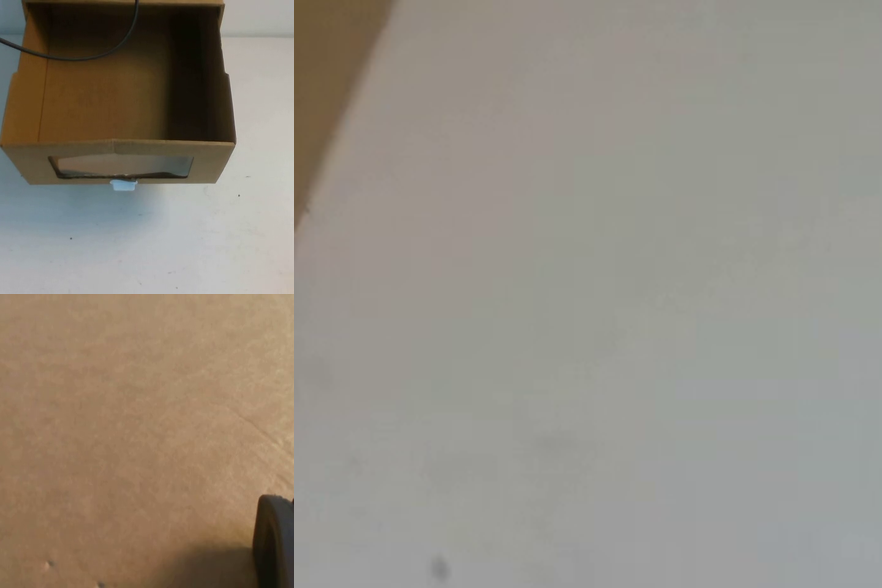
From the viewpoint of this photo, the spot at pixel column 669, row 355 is 0.389 metres away.
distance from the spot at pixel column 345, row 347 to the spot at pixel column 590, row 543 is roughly 0.110 metres
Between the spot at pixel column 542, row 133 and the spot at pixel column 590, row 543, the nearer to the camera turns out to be the spot at pixel column 590, row 543.
